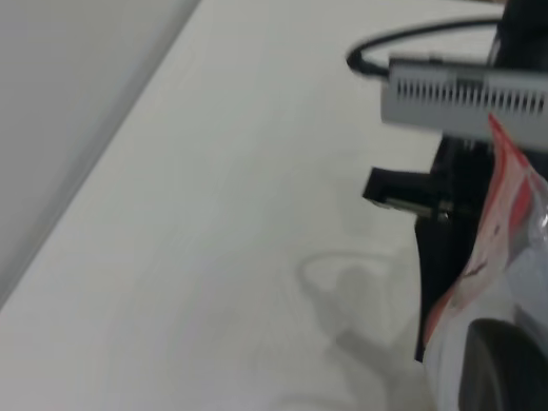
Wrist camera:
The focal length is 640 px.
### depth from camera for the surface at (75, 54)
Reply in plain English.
From where the picture was taken, the surface at (75, 54) is about 527 mm away.

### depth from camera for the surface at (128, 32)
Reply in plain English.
From where the picture was taken, the surface at (128, 32) is about 599 mm away.

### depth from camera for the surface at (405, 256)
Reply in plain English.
From where the picture was taken, the surface at (405, 256) is about 462 mm away.

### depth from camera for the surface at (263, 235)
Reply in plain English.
From where the picture was taken, the surface at (263, 235) is about 475 mm away.

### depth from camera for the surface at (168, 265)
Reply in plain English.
From where the picture was taken, the surface at (168, 265) is about 451 mm away.

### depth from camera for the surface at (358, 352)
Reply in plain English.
From where the picture was taken, the surface at (358, 352) is about 403 mm away.

